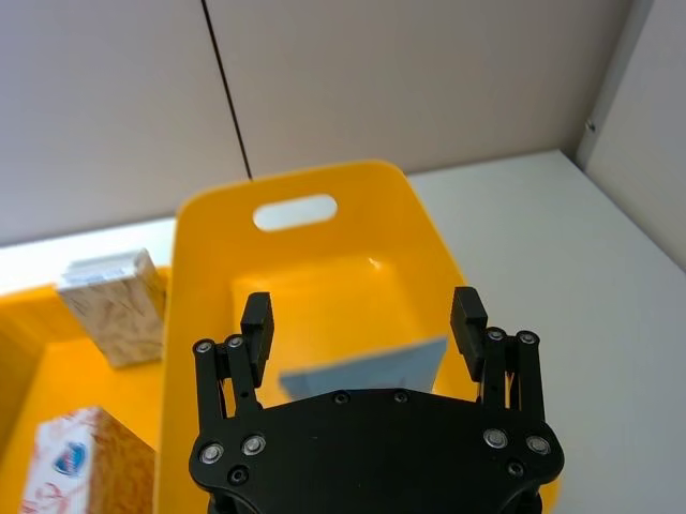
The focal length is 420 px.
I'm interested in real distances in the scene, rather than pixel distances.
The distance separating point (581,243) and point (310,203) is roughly 313 mm.
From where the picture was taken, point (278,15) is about 398 mm away.
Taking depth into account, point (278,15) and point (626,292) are 437 mm apart.
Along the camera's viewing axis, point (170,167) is 483 mm out.
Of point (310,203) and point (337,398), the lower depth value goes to point (337,398).
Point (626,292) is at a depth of 418 mm.
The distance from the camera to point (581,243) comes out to 468 mm.
